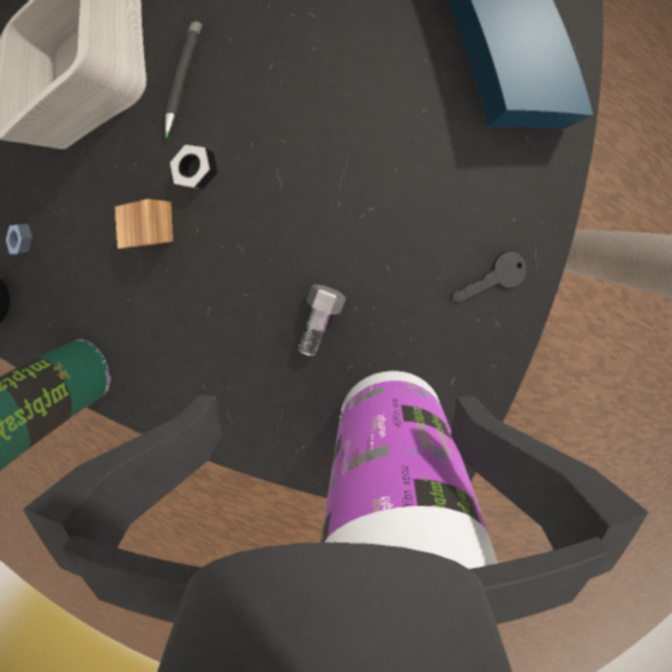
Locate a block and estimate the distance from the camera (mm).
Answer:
(143, 223), 182 mm

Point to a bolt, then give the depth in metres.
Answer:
[319,316], 0.202 metres

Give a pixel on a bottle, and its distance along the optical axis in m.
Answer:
(402,475), 0.122 m

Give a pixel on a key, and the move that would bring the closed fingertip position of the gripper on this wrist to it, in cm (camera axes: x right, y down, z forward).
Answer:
(499, 274), offset (10.1, -7.1, 6.5)

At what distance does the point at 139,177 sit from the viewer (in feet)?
0.657

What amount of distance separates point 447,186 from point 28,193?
0.348 metres

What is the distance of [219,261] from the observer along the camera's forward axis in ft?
0.699

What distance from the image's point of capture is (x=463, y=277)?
203 millimetres

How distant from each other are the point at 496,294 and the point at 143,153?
0.849 ft

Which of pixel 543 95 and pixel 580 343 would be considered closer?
pixel 543 95

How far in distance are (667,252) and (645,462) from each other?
1422mm

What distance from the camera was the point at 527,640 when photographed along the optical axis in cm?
152.9

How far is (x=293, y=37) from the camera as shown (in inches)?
6.56

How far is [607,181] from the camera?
0.798 m

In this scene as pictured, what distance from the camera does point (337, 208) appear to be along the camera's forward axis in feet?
0.650

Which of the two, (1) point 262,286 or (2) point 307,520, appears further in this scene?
(2) point 307,520

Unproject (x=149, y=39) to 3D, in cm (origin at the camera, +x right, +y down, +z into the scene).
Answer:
(-14.2, -22.6, 16.8)

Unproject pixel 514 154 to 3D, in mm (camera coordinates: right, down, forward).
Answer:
(112, -114, 177)

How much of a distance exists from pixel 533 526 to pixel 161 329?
5.257 feet

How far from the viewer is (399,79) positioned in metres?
0.171

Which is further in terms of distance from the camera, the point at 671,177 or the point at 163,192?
the point at 671,177

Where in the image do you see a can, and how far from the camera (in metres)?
(48, 395), 0.175 metres

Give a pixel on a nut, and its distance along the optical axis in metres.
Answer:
[185,162], 0.190 metres
